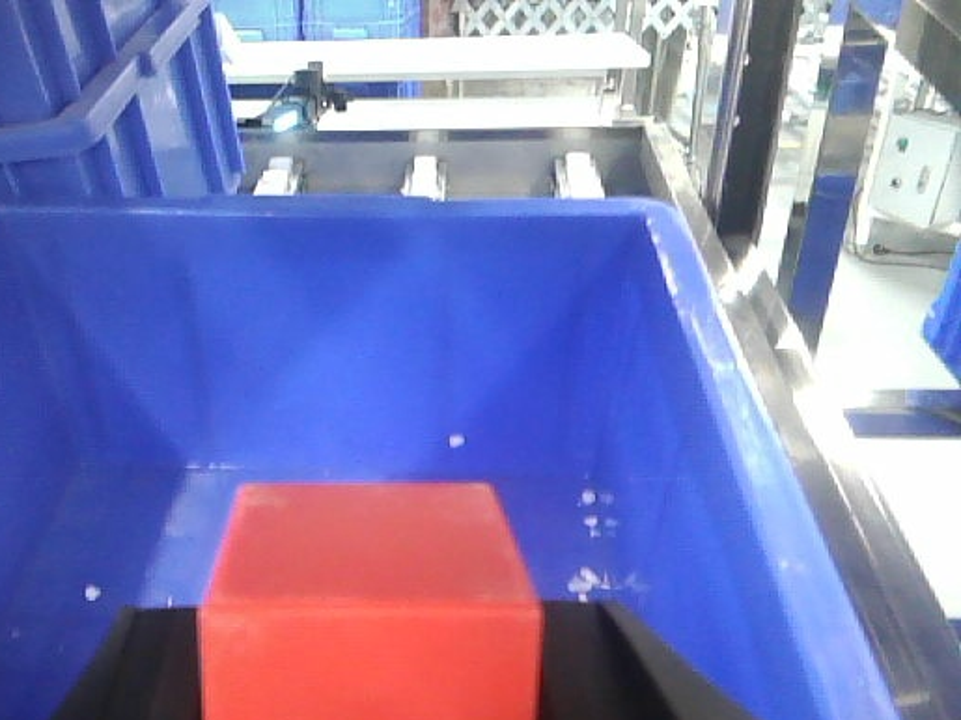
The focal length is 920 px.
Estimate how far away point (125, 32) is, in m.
0.57
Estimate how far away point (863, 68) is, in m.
0.71
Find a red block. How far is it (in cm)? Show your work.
Position in the image: (372, 679)
Edges: (202, 684), (540, 684)
Size in the image = 540 - 202 = 338 px
Physical size: about 3.6 cm
Distance = focal length * physical size / size in the image = 920 * 3.6 / 338 = 9.8 cm
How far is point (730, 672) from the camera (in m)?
0.29
